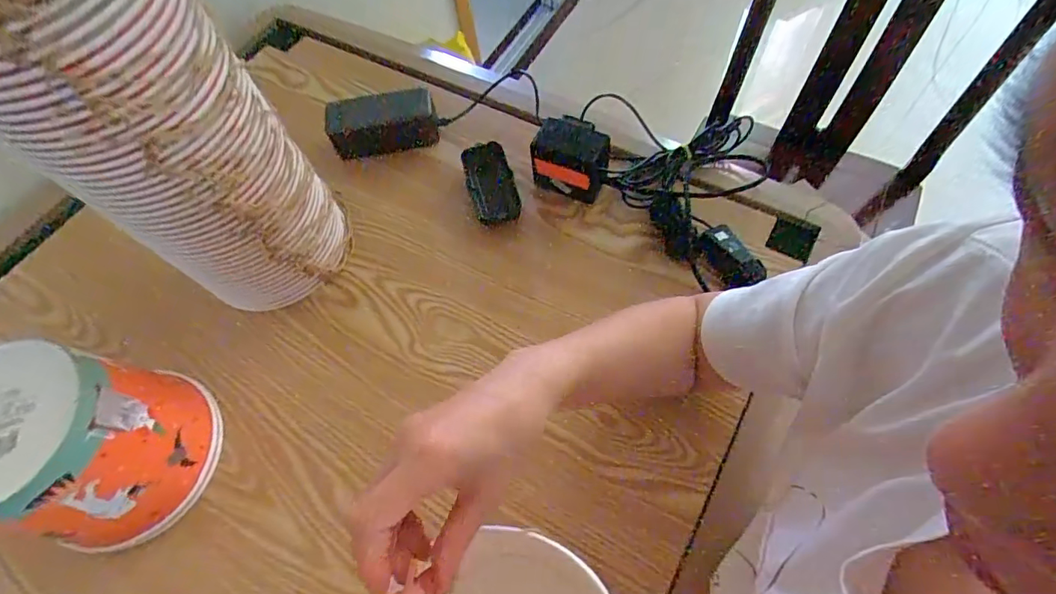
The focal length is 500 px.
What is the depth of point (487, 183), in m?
0.570
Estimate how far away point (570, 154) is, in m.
0.532
